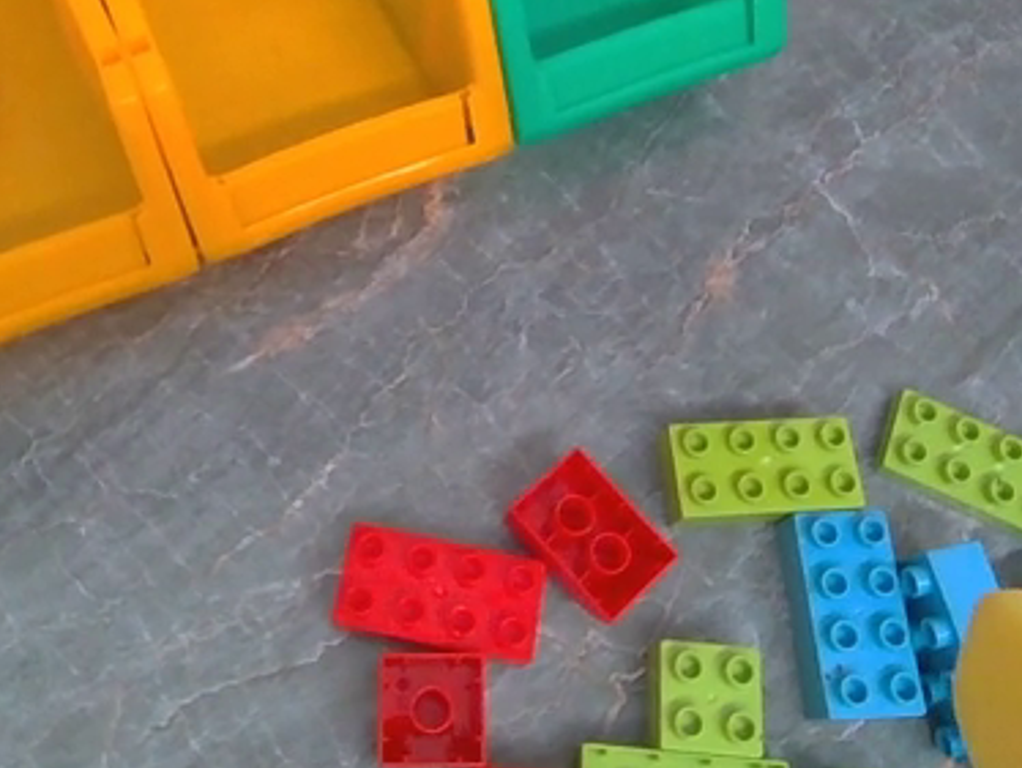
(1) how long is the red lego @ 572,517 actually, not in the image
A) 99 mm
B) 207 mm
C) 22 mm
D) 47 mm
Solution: D)
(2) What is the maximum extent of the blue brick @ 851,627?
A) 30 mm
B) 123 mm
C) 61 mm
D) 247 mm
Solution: C)
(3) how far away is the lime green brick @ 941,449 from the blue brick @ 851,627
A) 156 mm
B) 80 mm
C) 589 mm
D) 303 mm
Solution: B)
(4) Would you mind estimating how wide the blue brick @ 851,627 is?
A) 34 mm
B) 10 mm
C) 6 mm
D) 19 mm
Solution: A)
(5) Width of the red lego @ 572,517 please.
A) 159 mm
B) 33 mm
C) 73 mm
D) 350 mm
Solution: B)
